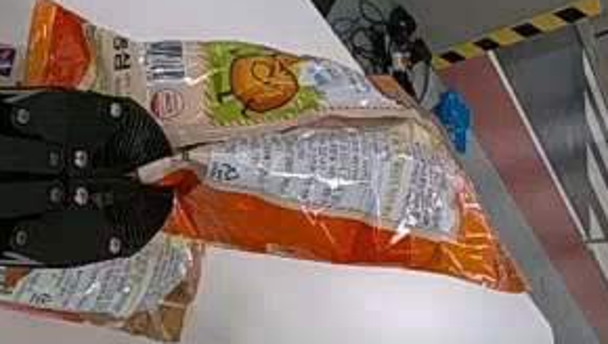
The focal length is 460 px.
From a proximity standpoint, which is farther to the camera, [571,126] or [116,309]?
[571,126]

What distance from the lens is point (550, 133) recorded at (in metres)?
4.190

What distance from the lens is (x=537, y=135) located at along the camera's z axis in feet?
12.639

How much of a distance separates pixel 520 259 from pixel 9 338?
3.147m

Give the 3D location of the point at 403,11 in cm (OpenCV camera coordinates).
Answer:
(48.3, -77.9, 219.8)

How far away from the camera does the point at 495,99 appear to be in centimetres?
320.7

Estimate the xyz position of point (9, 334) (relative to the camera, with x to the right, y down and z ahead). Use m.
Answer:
(-0.170, 0.094, 0.263)

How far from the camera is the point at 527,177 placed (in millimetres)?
3406

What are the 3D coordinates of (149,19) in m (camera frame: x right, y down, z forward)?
(-0.120, -0.119, 0.357)

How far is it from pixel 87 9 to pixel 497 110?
10.706 ft

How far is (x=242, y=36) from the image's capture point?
0.432 meters

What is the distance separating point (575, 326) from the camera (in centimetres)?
363.6

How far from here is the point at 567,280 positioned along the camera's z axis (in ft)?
12.114

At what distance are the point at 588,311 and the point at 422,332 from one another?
14.242 ft

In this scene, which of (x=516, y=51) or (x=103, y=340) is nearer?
(x=103, y=340)

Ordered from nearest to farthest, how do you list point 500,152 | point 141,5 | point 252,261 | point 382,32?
1. point 141,5
2. point 252,261
3. point 382,32
4. point 500,152

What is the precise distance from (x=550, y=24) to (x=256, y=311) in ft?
7.021

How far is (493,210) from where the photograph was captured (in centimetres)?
273.6

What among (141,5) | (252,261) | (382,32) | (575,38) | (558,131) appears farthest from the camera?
(575,38)

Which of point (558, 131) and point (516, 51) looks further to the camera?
point (558, 131)

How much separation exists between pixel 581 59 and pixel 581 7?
16.978ft

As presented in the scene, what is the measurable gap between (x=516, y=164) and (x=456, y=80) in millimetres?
994

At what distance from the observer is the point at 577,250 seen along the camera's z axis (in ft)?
13.589
